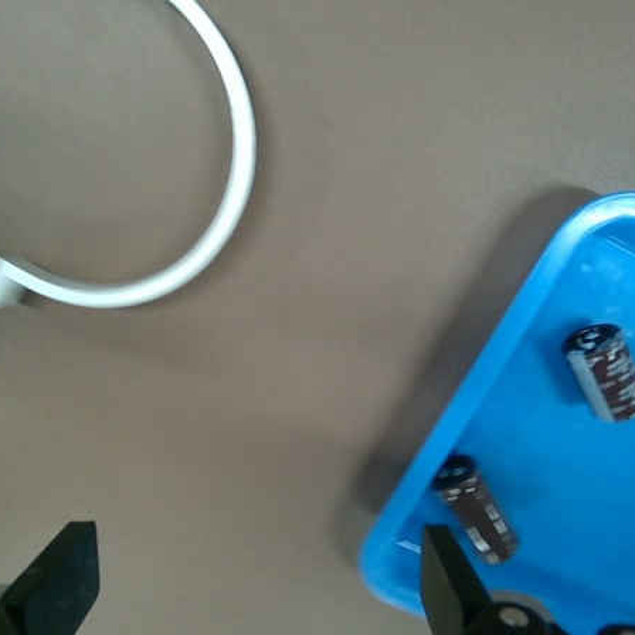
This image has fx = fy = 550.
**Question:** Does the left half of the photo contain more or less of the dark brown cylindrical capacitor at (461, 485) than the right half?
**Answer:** Less

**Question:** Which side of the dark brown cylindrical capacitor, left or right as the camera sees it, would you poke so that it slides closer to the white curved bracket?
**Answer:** Right

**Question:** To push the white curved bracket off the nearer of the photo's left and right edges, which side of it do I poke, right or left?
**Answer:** Right

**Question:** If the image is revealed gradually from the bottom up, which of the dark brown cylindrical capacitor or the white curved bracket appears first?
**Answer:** The dark brown cylindrical capacitor

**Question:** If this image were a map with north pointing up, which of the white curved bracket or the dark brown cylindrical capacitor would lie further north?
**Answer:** The white curved bracket

